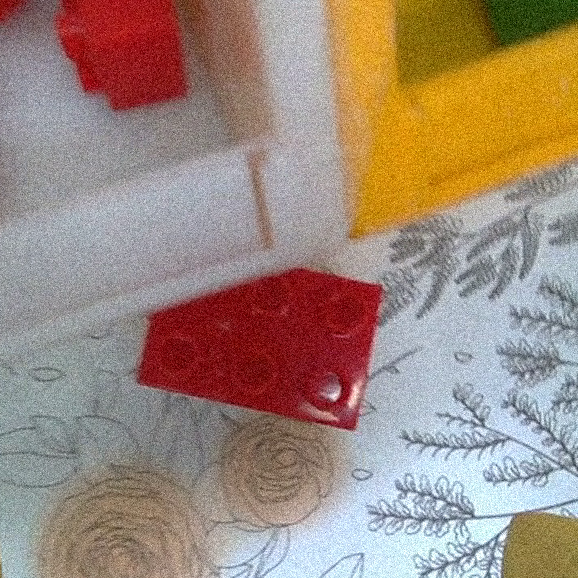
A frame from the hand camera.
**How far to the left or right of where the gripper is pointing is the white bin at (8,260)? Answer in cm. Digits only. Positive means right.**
-4.2

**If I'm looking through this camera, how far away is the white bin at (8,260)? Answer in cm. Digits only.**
11.0

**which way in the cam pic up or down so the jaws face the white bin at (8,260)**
up

